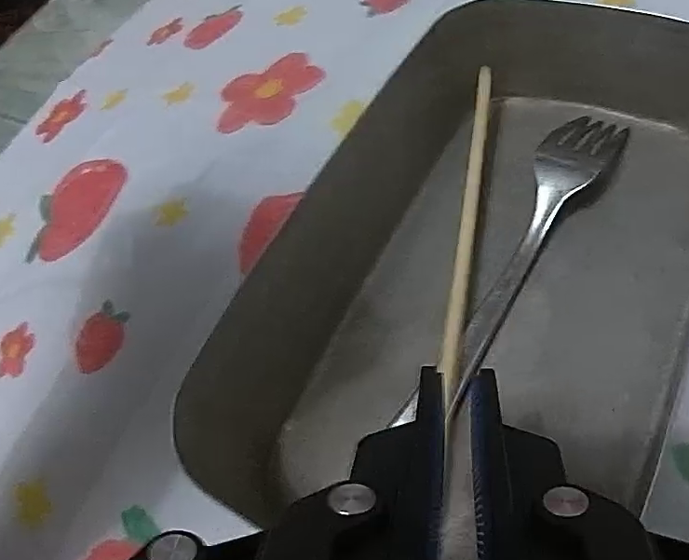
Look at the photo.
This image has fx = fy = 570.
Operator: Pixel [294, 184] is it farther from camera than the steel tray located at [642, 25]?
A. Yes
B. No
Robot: A. Yes
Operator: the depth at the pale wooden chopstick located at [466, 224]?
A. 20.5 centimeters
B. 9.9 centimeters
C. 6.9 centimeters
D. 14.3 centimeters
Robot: A. 20.5 centimeters
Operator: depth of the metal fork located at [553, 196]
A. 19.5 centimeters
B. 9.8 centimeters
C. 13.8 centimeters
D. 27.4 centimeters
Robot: A. 19.5 centimeters
